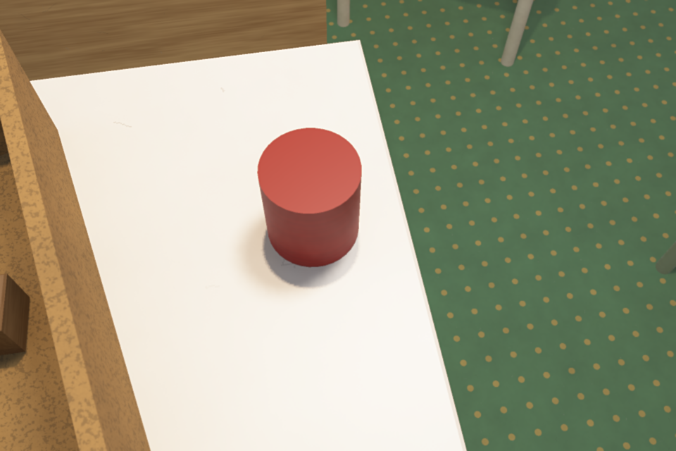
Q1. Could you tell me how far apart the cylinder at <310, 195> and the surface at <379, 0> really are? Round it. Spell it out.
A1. Fifty-five inches.

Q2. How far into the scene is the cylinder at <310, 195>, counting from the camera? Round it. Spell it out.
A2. Eleven inches.

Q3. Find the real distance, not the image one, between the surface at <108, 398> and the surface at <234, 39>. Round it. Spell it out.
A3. Nineteen inches.

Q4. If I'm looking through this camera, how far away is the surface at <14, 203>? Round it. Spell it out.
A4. Thirteen inches.

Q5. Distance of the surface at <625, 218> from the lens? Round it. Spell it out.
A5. Fifty inches.

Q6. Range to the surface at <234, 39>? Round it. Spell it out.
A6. Twenty-five inches.

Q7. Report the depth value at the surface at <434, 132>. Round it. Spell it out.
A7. Fifty-four inches.

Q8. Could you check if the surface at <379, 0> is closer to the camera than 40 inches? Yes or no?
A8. No.

